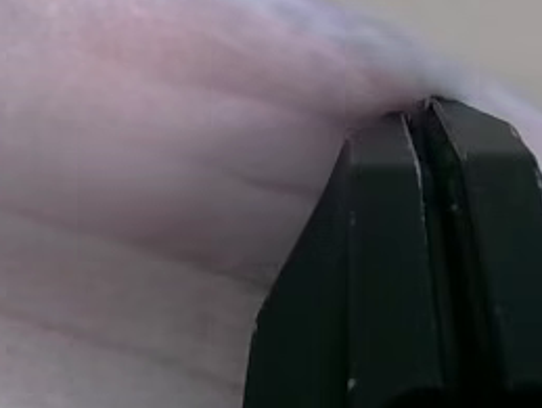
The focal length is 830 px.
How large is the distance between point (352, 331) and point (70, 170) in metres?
0.047

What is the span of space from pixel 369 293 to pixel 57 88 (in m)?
0.054

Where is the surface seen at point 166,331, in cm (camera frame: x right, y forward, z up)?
(-1.0, 8.6, -1.2)

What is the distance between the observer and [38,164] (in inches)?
3.82

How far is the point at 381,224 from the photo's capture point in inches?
2.70

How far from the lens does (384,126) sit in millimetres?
80

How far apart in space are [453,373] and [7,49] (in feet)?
0.228

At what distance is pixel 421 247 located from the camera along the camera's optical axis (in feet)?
0.218

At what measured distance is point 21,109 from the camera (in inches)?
3.94

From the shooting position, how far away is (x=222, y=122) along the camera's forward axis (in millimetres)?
100

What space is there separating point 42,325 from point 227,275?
1.9 cm

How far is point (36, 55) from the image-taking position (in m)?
0.103

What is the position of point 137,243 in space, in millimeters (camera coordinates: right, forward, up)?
(-14, 92, -4)

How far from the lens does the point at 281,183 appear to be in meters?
0.096

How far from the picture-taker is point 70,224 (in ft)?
0.305

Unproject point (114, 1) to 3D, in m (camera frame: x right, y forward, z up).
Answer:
(-0.020, 0.104, 0.026)
